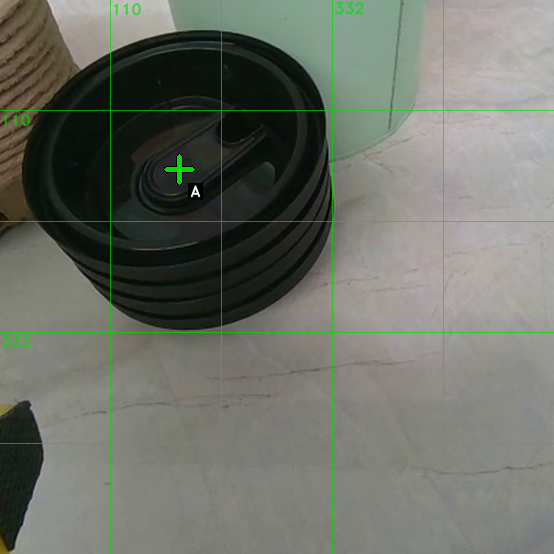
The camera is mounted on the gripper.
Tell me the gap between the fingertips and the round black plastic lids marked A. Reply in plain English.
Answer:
The distance separating the round black plastic lids marked A from the fingertips is 10.3 cm.
